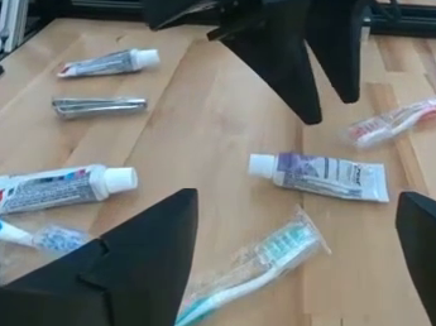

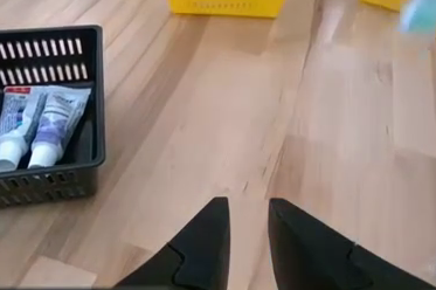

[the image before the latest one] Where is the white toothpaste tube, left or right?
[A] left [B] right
[B] right
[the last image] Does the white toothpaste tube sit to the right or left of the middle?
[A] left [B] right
[A] left
